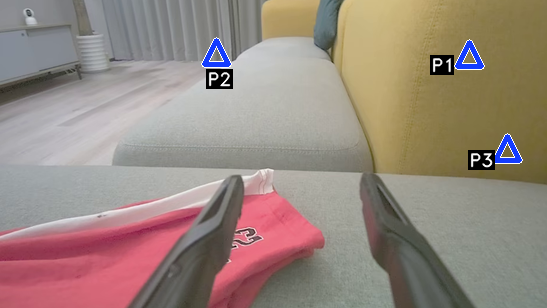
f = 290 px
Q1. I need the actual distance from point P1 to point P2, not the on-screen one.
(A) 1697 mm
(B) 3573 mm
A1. (B)

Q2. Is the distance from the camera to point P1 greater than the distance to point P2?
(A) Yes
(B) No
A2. (B)

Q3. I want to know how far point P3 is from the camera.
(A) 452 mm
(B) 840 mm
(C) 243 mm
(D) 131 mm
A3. (A)

